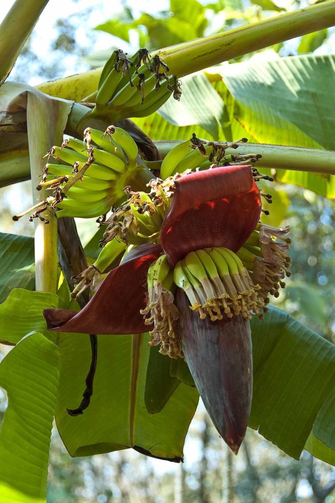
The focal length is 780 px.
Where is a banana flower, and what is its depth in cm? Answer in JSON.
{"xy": [194, 284], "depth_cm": 89.8}
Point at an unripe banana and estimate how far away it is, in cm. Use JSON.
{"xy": [88, 172], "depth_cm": 99.5}
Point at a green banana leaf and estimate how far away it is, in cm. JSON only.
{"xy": [118, 401], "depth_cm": 120.1}
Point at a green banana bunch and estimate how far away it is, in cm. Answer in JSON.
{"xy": [92, 175], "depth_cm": 99.9}
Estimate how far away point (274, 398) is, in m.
1.159
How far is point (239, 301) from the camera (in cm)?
89.9
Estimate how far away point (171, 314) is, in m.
0.911
